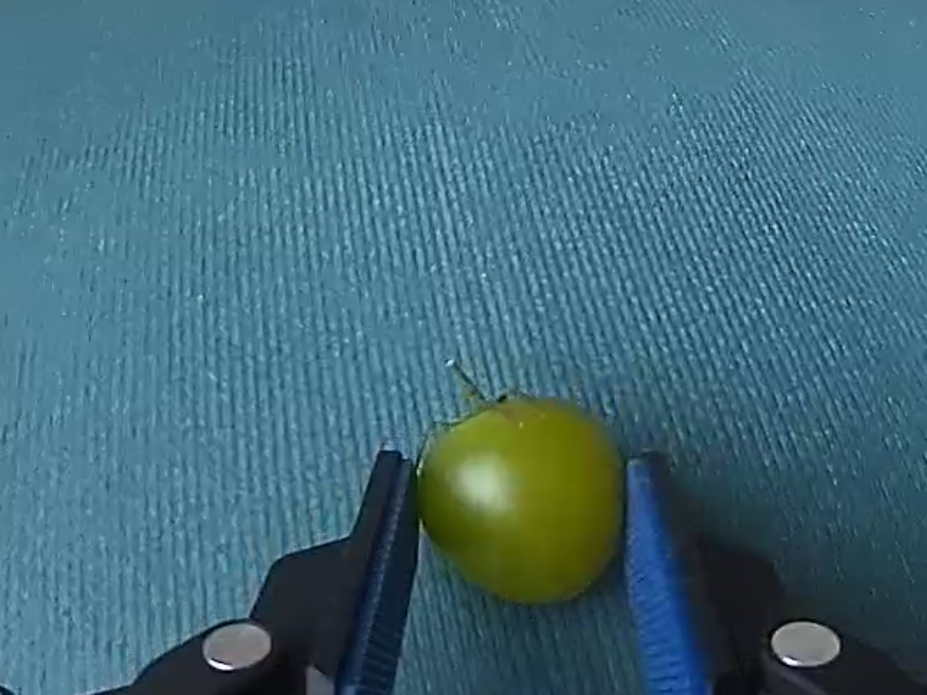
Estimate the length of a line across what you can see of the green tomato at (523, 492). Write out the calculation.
True size ~ 3.0 cm
Opposite edges: (488, 594), (556, 398)
Size in the image = sqrt((556 - 488)**2 + (594 - 398)**2) = 207 px
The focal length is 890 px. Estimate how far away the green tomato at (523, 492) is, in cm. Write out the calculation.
Distance = focal length * true size / size in the image = 890 * 3.0 / 207 = 12.9 cm
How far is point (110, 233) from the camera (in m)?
0.171
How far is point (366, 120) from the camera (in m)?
0.200
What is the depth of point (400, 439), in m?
0.146
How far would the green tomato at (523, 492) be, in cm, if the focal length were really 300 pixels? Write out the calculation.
Distance = focal length * true size / size in the image = 300 * 3.0 / 207 = 4.3 cm
